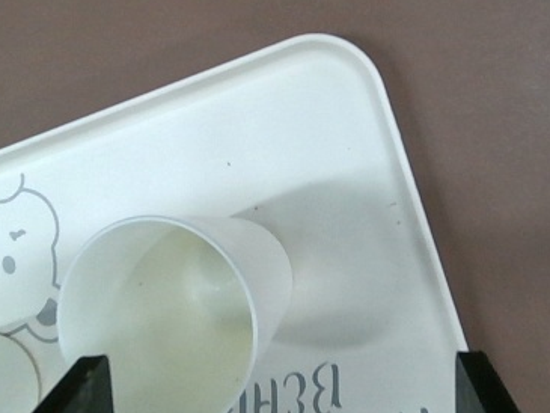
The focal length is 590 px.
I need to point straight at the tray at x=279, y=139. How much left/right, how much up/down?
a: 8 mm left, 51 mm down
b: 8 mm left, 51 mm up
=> b
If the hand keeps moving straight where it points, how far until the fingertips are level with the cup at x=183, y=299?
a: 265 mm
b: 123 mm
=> b
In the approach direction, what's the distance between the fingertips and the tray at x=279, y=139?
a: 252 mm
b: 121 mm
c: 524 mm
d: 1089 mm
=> b
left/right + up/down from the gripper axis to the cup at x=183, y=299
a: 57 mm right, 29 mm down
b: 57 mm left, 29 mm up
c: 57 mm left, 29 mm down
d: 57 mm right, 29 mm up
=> c
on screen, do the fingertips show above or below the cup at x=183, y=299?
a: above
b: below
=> b
